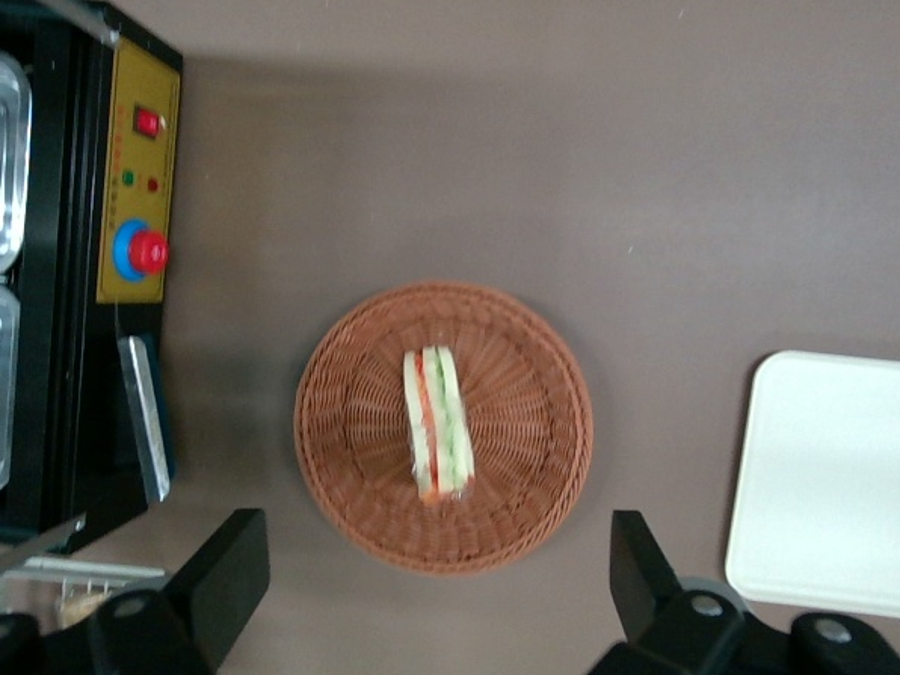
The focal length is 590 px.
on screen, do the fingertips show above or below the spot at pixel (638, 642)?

In the photo, the fingertips are above the spot at pixel (638, 642).

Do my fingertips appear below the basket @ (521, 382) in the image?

Yes.

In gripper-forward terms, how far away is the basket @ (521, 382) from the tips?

Along where the gripper points, the separation between its tips and the basket is 42.8 centimeters.

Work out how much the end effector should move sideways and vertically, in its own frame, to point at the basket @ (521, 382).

To center the basket @ (521, 382) on the tool axis, the gripper moves 5.0 centimeters right and 7.2 centimeters down.

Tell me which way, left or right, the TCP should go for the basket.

Aligning the TCP with the basket requires a shift to the right.

